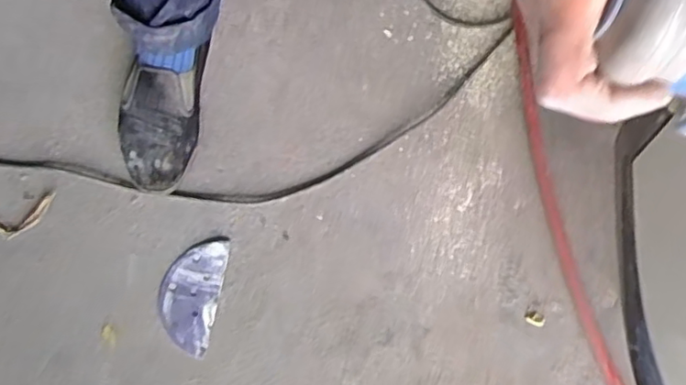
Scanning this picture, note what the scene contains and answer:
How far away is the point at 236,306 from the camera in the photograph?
2.596ft

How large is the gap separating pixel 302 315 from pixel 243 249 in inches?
4.43

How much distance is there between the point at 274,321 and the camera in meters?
0.787

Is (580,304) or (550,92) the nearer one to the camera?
(550,92)

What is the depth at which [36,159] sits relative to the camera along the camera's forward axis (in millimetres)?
831

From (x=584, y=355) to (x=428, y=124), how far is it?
1.160 feet

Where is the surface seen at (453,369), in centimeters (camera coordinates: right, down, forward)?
(13.7, 22.1, 78.3)

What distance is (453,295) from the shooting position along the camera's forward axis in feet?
2.624

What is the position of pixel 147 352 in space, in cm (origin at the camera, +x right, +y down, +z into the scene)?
(-24.2, 19.7, 77.6)

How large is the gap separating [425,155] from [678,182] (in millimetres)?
450

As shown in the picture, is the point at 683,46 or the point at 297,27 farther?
the point at 297,27

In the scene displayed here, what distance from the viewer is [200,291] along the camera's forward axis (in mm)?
790

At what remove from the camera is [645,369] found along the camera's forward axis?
434 millimetres

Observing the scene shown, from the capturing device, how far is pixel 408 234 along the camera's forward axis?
816 millimetres

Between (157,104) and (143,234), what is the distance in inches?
6.59

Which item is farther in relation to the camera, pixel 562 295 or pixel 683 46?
pixel 562 295

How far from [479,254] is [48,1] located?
0.680 metres

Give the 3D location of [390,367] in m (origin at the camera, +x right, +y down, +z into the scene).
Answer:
(0.059, 0.216, 0.780)

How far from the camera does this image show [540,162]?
0.820m

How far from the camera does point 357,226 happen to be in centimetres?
81.5

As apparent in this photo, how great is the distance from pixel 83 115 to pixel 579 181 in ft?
2.178
